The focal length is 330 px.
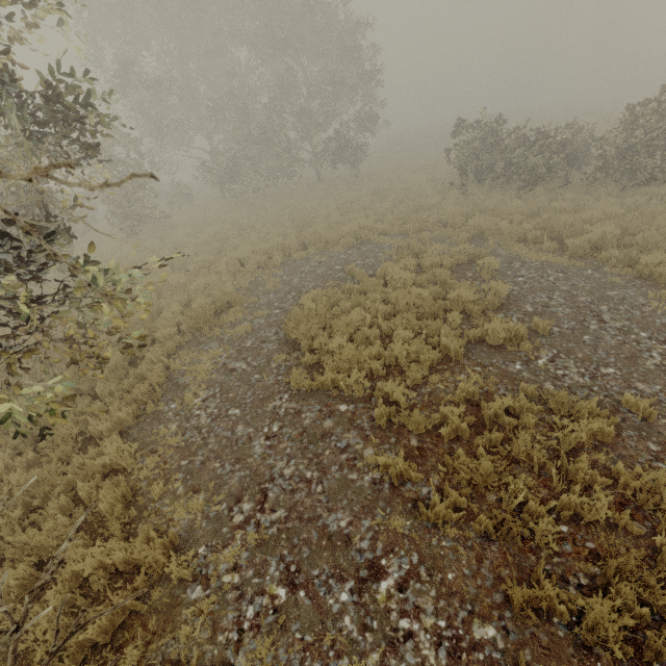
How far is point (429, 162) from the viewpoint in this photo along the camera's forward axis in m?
26.8

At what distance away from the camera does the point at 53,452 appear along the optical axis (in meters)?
6.25

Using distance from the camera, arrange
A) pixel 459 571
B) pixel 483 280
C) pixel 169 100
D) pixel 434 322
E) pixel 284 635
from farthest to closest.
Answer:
pixel 169 100 > pixel 483 280 > pixel 434 322 > pixel 459 571 > pixel 284 635

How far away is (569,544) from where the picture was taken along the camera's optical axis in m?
3.91

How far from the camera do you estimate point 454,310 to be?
8.44 metres

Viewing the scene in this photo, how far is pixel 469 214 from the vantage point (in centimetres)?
1423

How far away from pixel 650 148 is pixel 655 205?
4853mm

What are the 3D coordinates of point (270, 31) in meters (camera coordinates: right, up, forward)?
(-3.78, 18.09, 20.00)

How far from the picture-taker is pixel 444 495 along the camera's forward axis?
4.53 m

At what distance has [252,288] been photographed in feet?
38.4

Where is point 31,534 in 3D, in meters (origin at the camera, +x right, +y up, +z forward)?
(-4.05, -2.71, 4.48)

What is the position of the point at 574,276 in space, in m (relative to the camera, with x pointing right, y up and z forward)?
(6.64, 1.56, 9.14)

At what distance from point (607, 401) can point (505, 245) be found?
299 inches

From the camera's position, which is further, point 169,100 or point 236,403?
point 169,100

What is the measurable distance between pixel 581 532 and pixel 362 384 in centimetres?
387

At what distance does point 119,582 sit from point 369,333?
5936 mm

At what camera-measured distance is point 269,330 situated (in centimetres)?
912

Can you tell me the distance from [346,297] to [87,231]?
21.9 meters

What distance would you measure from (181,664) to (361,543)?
225 cm

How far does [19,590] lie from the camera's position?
13.8 ft

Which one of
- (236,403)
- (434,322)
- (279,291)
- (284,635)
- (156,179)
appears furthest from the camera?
(279,291)

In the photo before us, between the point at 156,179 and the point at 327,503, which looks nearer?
the point at 156,179
